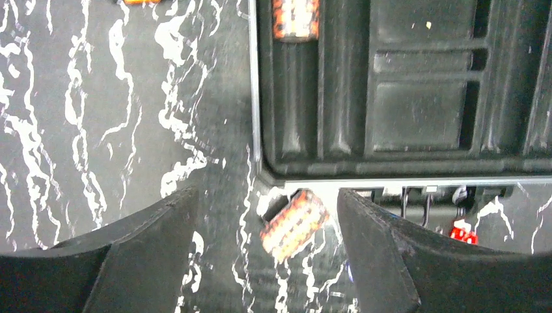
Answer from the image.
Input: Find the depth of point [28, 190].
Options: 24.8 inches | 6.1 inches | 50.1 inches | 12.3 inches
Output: 12.3 inches
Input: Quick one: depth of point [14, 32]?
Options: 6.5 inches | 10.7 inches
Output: 10.7 inches
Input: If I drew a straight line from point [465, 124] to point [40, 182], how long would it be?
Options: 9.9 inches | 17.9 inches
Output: 17.9 inches
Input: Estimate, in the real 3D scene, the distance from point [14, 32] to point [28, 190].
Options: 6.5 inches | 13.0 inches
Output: 6.5 inches
